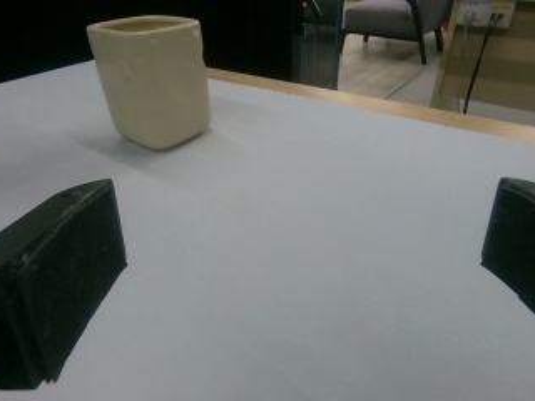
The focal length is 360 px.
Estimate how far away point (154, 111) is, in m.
0.327
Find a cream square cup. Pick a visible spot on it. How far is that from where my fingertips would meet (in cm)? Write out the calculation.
Where the fingertips would meet: pixel (305, 221), depth: about 11.2 cm
Cream square cup: pixel (151, 79), depth: about 31.0 cm
Forward = object depth - fingertip depth = 31.0 - 11.2 = 19.8 cm
Right of the fingertips: about -11.6 cm
Down from the fingertips: about -11.0 cm
Straight-line distance = sqrt(forward^2 + right^2 + down^2) = sqrt(19.8^2 + (-11.6)^2 + (-11.0)^2) = 25.4 cm
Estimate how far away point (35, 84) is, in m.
0.543
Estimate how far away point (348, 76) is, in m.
2.876
